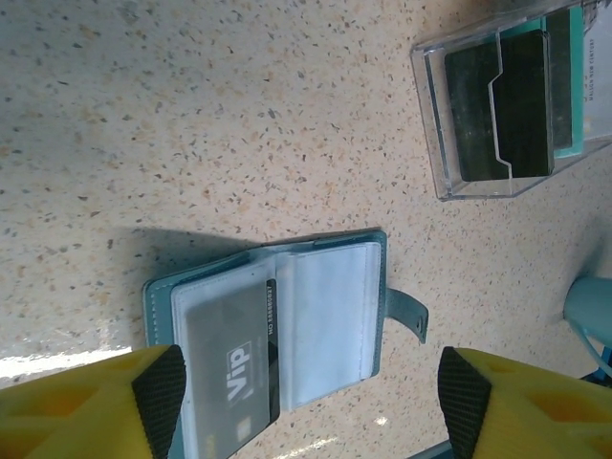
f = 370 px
Check which of the dark card marked Vip seen at (229, 368) and point (460, 276) is farther from the camera.
=> Point (460, 276)
So how far away from us is point (508, 23) in this picture?
=> 20.8 cm
What's the distance to point (189, 105) from the camera position?
=> 16.6 cm
Measure how far point (191, 245) and the dark card marked Vip seen at (229, 368) are from each other.
=> 6.2 cm
Can you tell how far point (206, 396) is from the camera?
=> 16.9 cm
How far is point (88, 331) from me, looking through this camera?
=> 16.2 cm
Looking at this photo, what's the depth of point (187, 127)?
=> 16.7 cm
